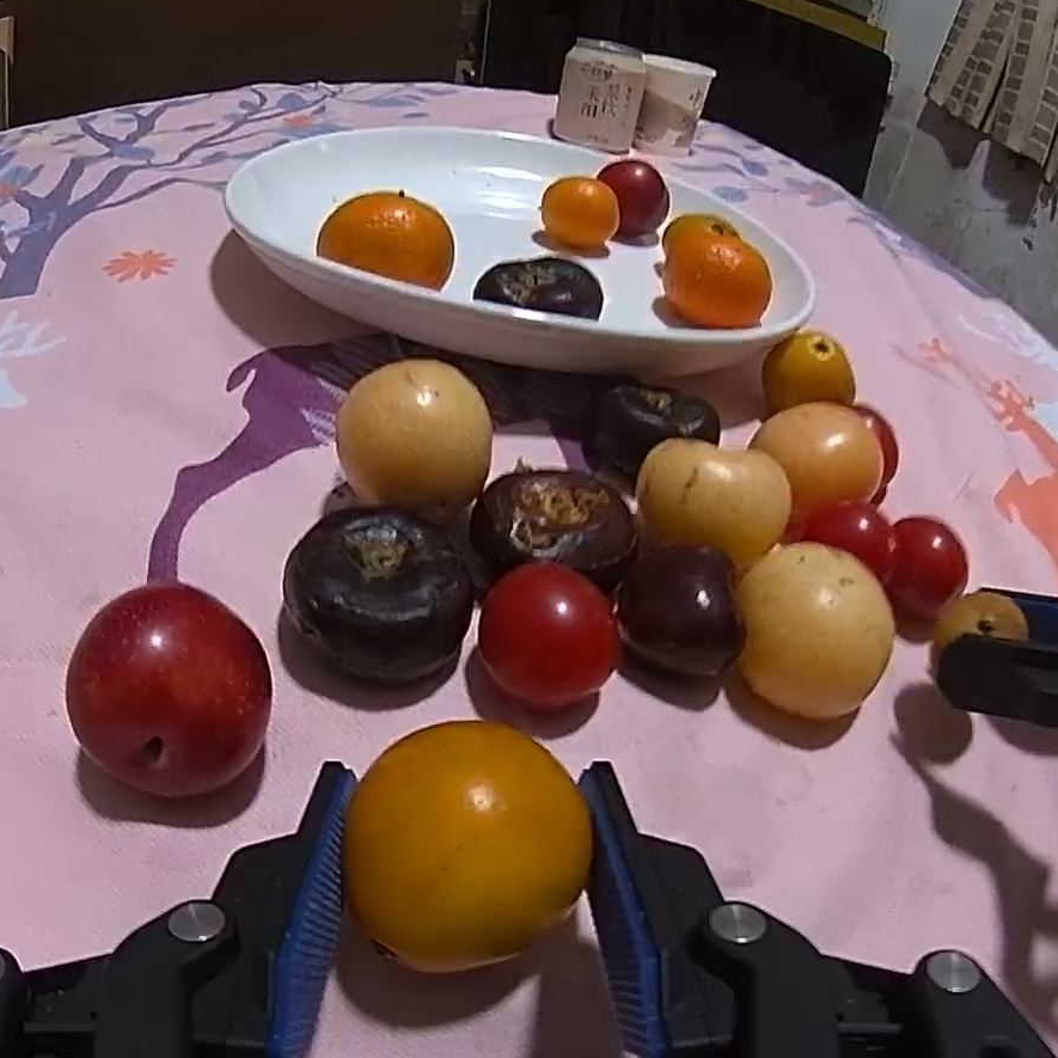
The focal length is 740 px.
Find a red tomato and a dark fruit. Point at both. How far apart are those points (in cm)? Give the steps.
Red tomato: at (550, 643), depth ≈ 14.2 cm
Dark fruit: at (378, 589), depth ≈ 14.8 cm
Difference in the image plane ≈ 3.6 cm
Depth difference = 14.8 - 14.2 = 0.6 cm
Total distance = √(difference in the image plane² + depth difference²) = √(3.6² + 0.6²) = 3.6 cm
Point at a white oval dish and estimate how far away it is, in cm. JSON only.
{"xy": [484, 179], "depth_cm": 36.5}
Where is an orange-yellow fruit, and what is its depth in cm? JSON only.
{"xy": [385, 233], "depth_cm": 21.7}
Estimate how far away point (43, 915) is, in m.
0.111
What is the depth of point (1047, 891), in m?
0.132
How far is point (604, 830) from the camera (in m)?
0.101
